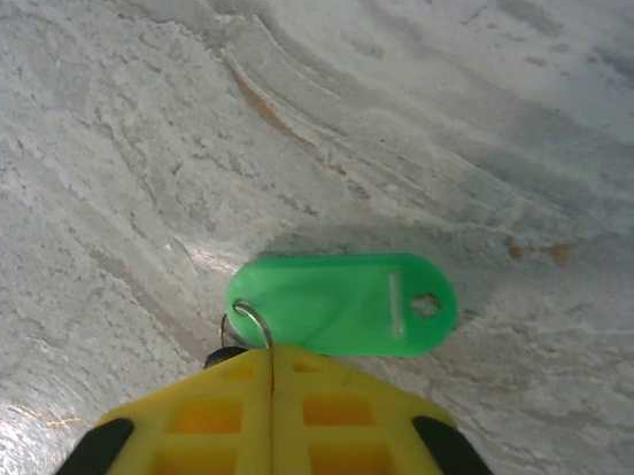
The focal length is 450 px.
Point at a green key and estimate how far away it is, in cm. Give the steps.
Location: (341, 303)
Opposite edges: (226, 304), (456, 304)
Apparent size = 456 - 226 = 230 px
Actual size: about 4.9 cm
Depth = focal length * actual size / apparent size = 450 * 4.9 / 230 = 9.6 cm
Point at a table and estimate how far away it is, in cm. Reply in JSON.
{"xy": [71, 96], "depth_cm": 10.7}
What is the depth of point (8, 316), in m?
0.128
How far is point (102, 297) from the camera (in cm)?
11.7
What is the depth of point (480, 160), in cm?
8.4
